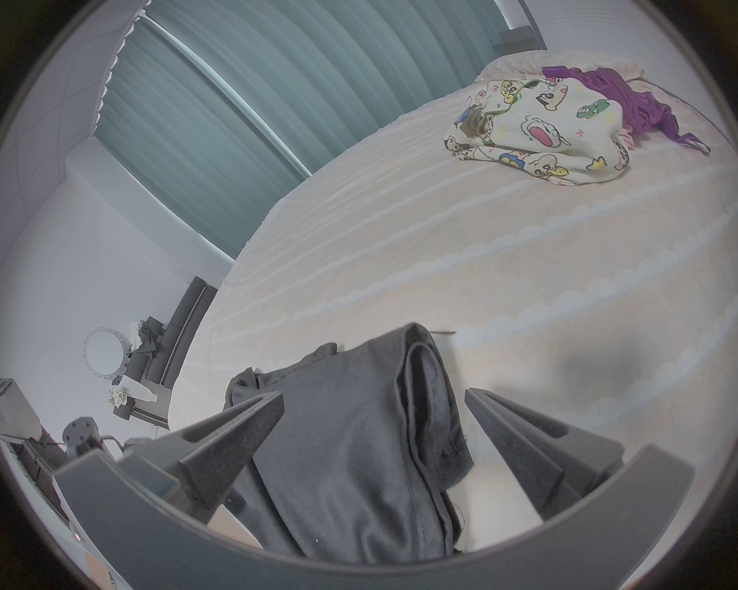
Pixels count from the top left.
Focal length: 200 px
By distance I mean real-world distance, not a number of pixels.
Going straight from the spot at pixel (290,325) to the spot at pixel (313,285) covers 7.3 cm.
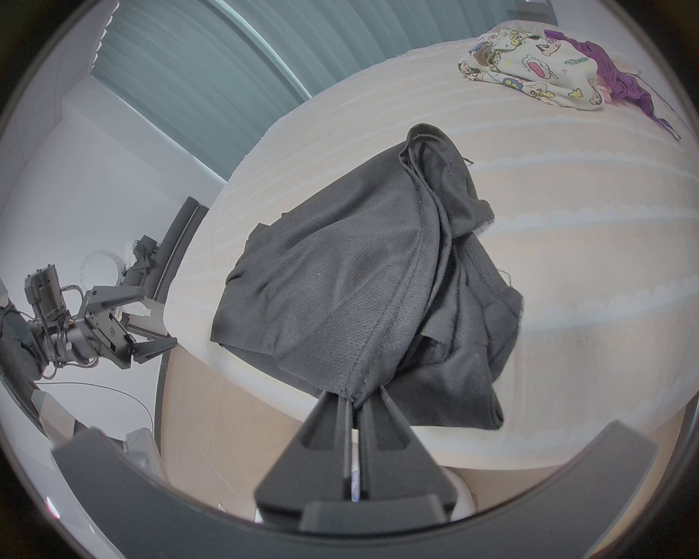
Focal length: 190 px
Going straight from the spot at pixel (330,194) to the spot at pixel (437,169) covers 10.4 cm.
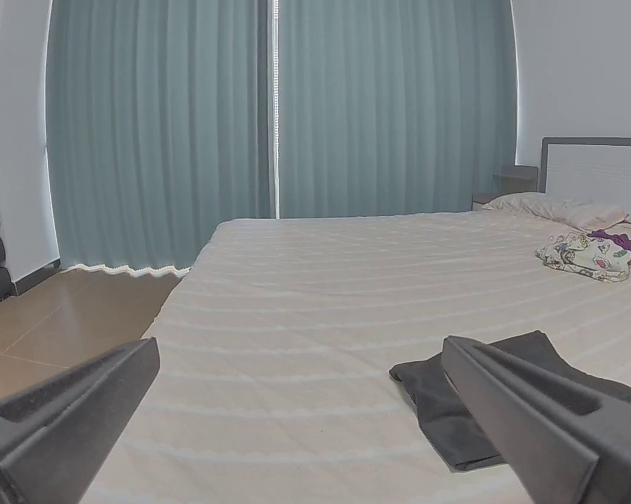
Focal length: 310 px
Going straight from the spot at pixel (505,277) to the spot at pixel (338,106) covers 138.5 cm.
